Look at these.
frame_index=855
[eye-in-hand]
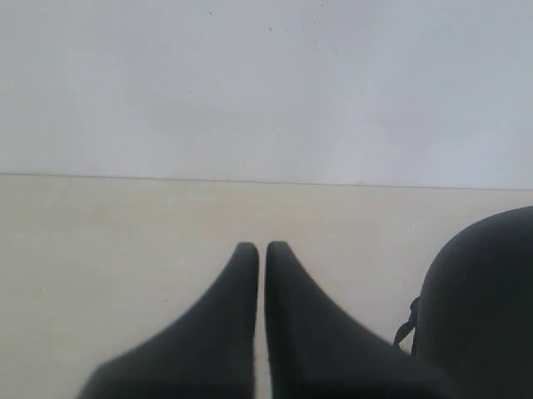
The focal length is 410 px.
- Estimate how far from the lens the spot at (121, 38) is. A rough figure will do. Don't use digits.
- four hundred ninety-three millimetres
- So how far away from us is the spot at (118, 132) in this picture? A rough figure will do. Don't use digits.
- six hundred one millimetres
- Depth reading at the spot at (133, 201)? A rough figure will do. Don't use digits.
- six hundred forty-nine millimetres
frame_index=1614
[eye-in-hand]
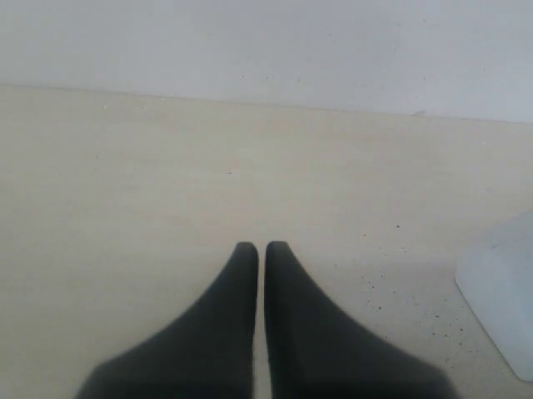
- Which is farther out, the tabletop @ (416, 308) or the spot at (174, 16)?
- the spot at (174, 16)
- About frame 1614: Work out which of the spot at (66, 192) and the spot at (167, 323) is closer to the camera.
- the spot at (167, 323)
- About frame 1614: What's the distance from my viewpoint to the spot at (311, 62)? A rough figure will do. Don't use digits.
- six hundred forty-eight millimetres
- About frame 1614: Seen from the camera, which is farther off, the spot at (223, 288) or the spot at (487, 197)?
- the spot at (487, 197)
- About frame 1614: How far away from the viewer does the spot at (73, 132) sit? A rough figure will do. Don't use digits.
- five hundred forty-two millimetres
